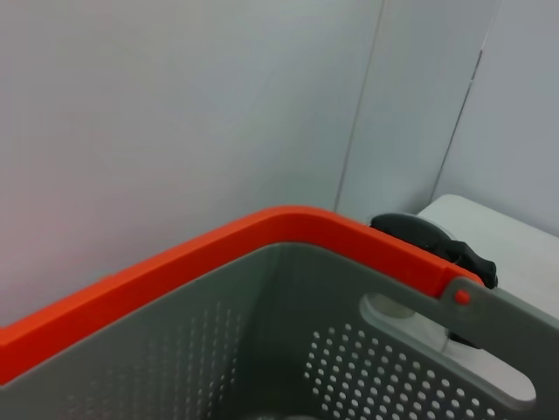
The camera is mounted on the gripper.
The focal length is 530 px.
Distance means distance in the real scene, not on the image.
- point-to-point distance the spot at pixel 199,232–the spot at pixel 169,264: 7 cm
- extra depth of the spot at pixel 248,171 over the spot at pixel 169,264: 9 cm
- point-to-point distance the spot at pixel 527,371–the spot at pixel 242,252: 18 cm
